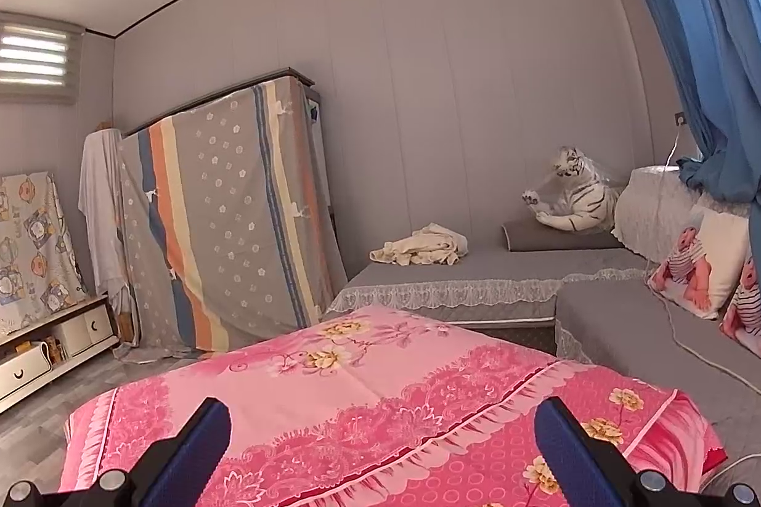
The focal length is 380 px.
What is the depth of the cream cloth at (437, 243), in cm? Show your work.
Physical size ≈ 47.0 cm
Opposite edges: (383, 244), (468, 243)
Size in pixels = √((468 - 383)² + (244 - 243)²) = 85 px
Distance = focal length · physical size / size in pixels = 380 · 47.0 / 85 = 210.1 cm
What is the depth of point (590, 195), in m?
1.950
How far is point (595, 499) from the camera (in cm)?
6.9
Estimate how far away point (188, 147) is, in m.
2.046
